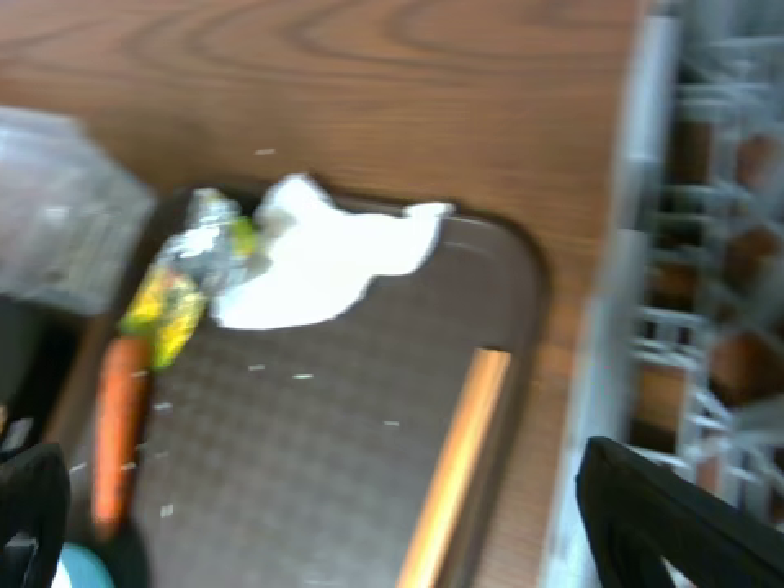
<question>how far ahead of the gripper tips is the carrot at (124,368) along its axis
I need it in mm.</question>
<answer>238 mm</answer>
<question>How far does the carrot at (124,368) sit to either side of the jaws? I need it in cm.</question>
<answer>left by 14.0 cm</answer>
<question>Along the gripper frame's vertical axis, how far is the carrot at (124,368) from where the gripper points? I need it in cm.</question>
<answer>down by 13.0 cm</answer>
